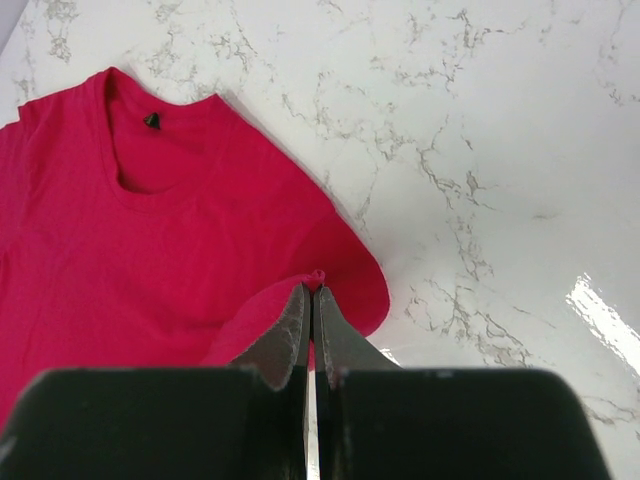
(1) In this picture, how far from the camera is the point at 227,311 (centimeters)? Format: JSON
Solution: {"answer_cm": 30.1}
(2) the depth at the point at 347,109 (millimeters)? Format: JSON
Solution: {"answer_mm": 257}
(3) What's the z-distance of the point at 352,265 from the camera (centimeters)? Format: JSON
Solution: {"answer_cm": 25.3}
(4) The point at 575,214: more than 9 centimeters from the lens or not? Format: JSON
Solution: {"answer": true}
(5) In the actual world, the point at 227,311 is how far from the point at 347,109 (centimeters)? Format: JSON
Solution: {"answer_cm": 17.2}
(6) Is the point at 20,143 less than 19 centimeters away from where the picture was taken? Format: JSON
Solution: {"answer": false}
